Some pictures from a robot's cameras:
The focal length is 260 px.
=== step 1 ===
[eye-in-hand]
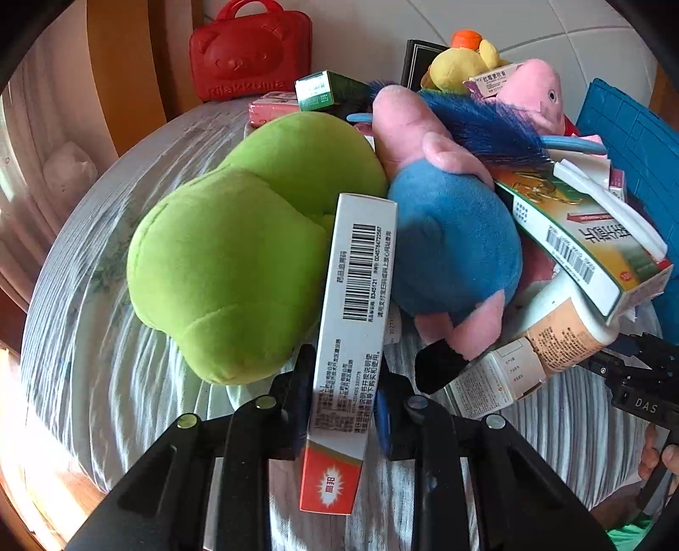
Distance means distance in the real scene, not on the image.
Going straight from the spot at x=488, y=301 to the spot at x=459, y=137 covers 4.3 in.
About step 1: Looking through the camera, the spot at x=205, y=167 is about 10.7 in away.
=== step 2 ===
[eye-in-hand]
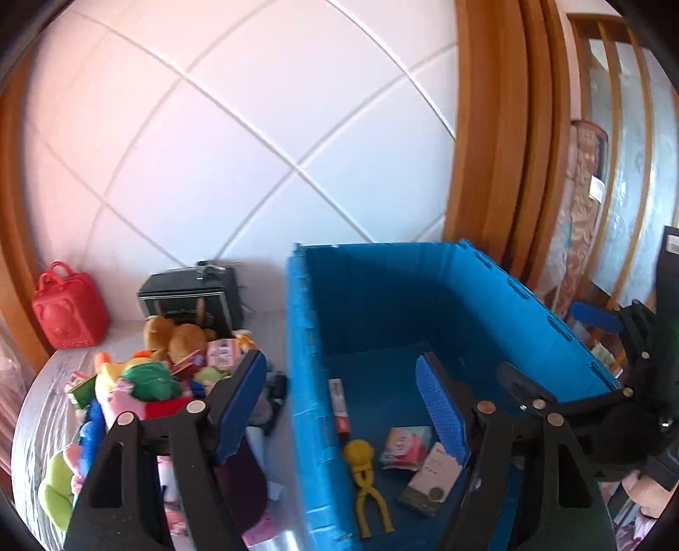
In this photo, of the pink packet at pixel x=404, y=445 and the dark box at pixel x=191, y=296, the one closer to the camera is the pink packet.
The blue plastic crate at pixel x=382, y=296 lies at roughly 23.7 in from the camera.
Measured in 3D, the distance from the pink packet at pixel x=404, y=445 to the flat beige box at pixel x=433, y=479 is 3.5 in.
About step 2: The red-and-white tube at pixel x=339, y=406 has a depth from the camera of 18.9 in.
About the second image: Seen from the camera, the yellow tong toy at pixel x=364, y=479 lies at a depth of 14.1 in.
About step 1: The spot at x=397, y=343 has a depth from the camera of 6.1 in.
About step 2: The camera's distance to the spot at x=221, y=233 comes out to 25.8 in.
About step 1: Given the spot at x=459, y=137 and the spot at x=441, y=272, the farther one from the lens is the spot at x=459, y=137.
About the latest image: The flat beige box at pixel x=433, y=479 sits 13.5 in from the camera.
